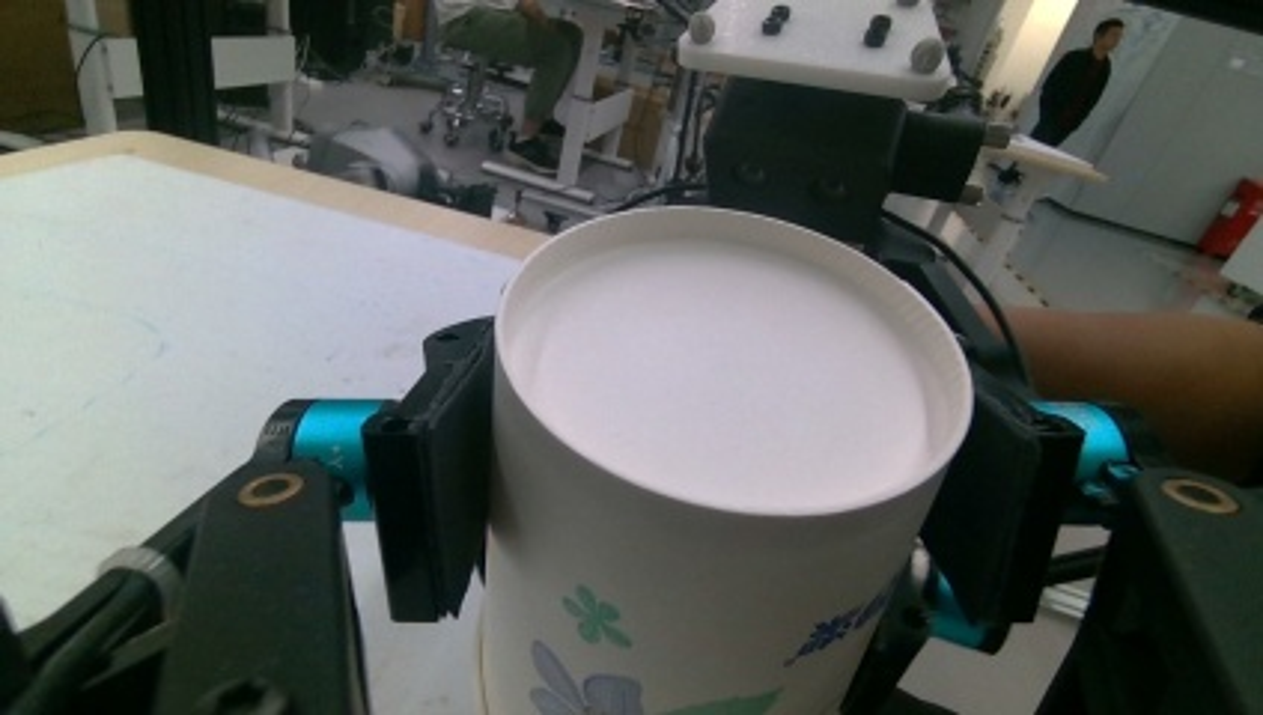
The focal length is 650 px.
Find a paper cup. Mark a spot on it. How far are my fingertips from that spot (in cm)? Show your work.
Where the fingertips would meet: at (686, 399), depth ≈ 11.4 cm
Paper cup: at (734, 400), depth ≈ 8.2 cm
Forward = object depth - fingertip depth = 8.2 - 11.4 = -3.2 cm
Right of the fingertips ≈ 0.3 cm
Down from the fingertips ≈ -0.2 cm
Straight-line distance = sqrt(forward^2 + right^2 + down^2) = sqrt((-3.2)^2 + 0.3^2 + (-0.2)^2) = 3.2 cm
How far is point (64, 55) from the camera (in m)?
2.02
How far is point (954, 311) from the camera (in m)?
0.15
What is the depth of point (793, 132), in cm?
13.9
